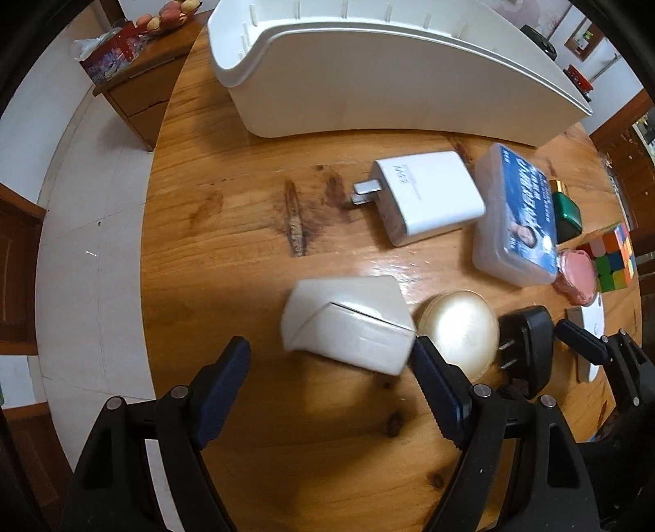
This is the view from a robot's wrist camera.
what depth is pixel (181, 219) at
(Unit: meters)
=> About 0.131 m
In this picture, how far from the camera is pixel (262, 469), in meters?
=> About 0.108 m
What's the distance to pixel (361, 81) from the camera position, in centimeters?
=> About 10.0 cm
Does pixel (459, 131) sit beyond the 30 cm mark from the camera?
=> No
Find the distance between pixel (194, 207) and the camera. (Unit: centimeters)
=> About 13.3 cm
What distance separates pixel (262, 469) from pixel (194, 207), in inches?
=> About 6.3 in
